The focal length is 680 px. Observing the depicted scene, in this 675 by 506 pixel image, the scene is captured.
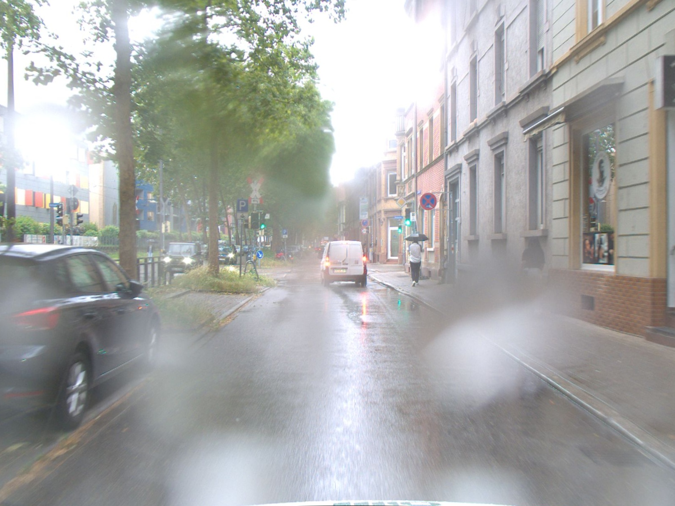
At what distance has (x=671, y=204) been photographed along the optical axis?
9.63 meters

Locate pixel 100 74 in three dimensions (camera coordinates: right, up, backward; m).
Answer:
(-4.28, 3.07, -12.35)

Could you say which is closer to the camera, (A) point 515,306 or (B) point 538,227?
(A) point 515,306

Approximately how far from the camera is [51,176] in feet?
227

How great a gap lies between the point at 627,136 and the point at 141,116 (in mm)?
8504

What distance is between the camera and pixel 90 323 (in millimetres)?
5201

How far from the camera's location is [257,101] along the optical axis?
20.4 meters

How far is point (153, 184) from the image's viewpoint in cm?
7459

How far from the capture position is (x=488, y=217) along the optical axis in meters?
19.5

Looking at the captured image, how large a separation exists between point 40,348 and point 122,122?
25.1 ft

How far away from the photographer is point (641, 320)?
10.1 m

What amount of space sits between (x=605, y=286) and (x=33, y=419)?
9177 millimetres

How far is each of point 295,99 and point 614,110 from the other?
1531cm

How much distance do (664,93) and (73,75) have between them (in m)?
9.92

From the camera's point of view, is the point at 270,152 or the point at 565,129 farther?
the point at 270,152

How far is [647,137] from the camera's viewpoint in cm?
999

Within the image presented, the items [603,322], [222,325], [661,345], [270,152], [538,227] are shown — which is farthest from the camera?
[270,152]

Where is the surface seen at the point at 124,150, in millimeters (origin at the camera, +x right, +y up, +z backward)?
(-3750, 1717, -12058)

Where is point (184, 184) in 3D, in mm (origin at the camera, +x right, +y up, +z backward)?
(-15583, 6600, -69530)

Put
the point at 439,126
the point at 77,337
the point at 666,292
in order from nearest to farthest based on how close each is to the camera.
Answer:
1. the point at 77,337
2. the point at 666,292
3. the point at 439,126

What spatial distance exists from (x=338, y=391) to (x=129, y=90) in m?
7.24

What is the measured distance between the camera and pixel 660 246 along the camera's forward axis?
967 centimetres

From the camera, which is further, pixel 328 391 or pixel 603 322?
pixel 603 322
